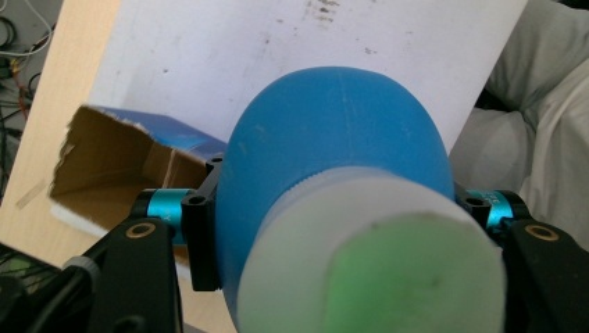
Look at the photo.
Point to the box, then give the depth in mm.
(118, 167), 373 mm
Give me the direct distance from pixel (59, 113) to pixel (182, 40). [mm]
226 mm
How far away from the viewer does the sheet at pixel (207, 56) sit in mm?
418 mm
what is distance of the cap at pixel (374, 264) to the camera
[mm]
57 mm
